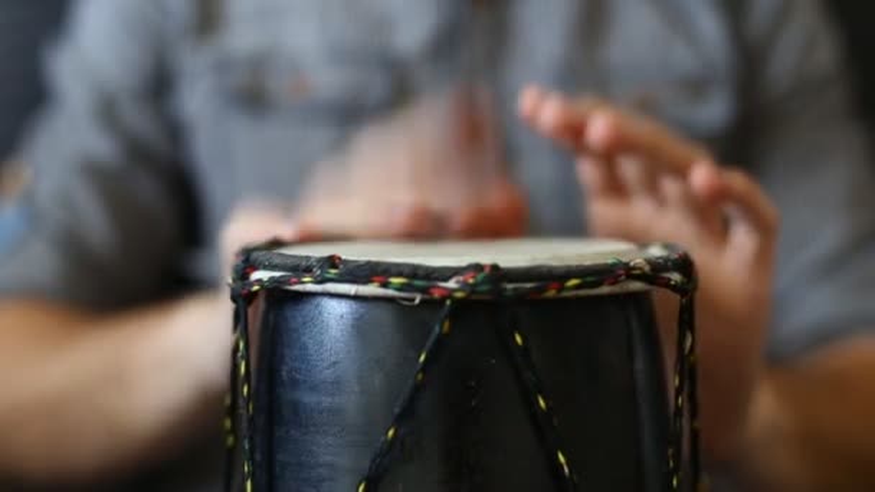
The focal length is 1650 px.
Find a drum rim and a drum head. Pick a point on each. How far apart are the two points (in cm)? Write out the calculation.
Drum rim: at (445, 276), depth ~ 66.9 cm
Drum head: at (454, 262), depth ~ 68.1 cm
Difference in the image plane ~ 0.7 cm
Depth difference = 68.1 - 66.9 = 1.2 cm
Straight-line distance = sqrt(difference in the image plane**2 + depth difference**2) = sqrt(0.7**2 + 1.2**2) = 1.4 cm
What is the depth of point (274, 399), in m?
0.710
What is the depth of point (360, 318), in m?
0.682
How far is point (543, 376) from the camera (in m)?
0.677
